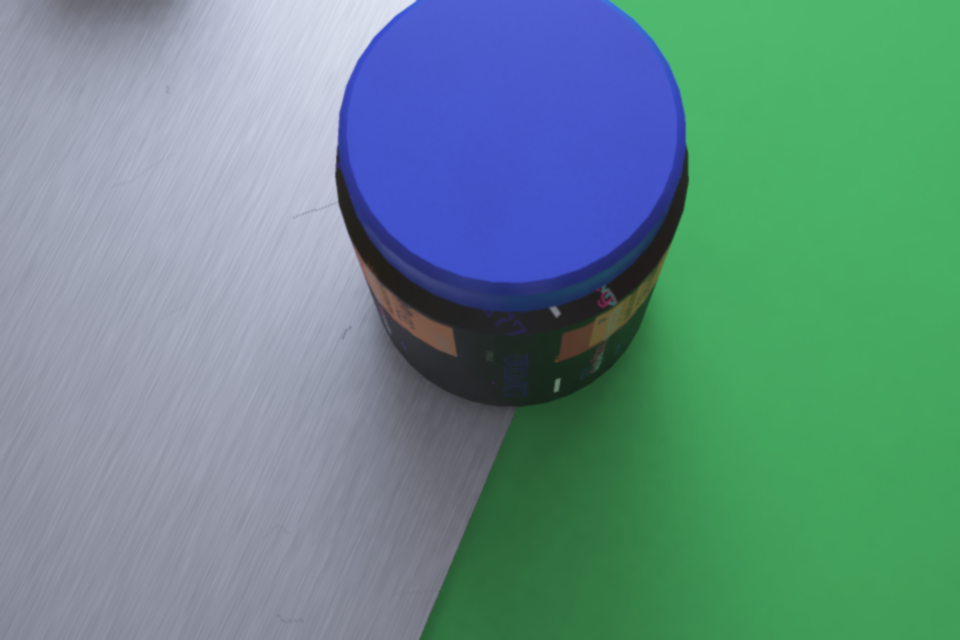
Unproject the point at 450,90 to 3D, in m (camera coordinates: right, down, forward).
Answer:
(-0.006, -0.045, 0.244)

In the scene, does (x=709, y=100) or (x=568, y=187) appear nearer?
(x=568, y=187)

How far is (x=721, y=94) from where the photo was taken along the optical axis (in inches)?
13.88

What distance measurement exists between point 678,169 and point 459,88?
46 millimetres

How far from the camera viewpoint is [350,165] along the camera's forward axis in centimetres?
24.1

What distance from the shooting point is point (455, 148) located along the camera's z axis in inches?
9.49

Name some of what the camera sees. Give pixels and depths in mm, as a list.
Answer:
- jar (512,189): 238 mm

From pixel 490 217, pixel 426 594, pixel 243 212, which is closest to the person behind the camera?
pixel 490 217

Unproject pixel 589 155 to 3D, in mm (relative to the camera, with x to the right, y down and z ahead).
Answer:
(21, -32, 240)

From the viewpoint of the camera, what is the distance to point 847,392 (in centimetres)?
32.9

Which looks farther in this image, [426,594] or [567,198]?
[426,594]

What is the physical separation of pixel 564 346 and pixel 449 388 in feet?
0.187

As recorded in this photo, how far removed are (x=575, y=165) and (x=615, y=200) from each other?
0.010 meters

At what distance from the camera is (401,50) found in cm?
24.7

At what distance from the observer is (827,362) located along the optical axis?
0.331m

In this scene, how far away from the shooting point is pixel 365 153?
24.1 centimetres

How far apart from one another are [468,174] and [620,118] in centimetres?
3.2

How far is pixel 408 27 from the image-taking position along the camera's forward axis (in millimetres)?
248
